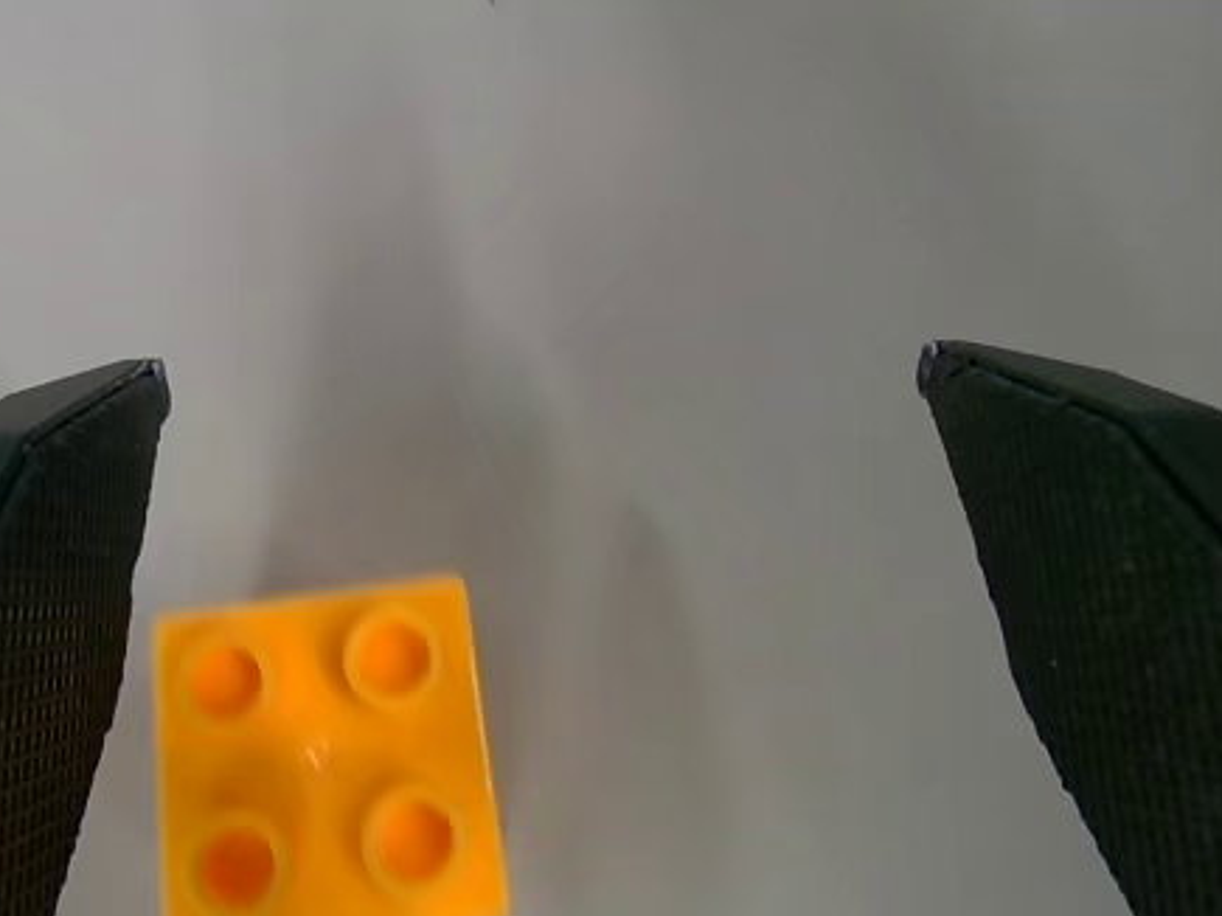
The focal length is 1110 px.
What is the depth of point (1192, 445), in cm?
7.1
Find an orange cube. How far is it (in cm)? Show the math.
Pixel: (321, 740)
Opposite edges: (161, 793), (483, 747)
Apparent size = sqrt((483 - 161)**2 + (793 - 747)**2) = 325 px
Real size ~ 3.1 cm
Distance = focal length * real size / apparent size = 1110 * 3.1 / 325 = 10.6 cm
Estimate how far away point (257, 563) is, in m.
0.143
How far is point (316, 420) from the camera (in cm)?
15.1
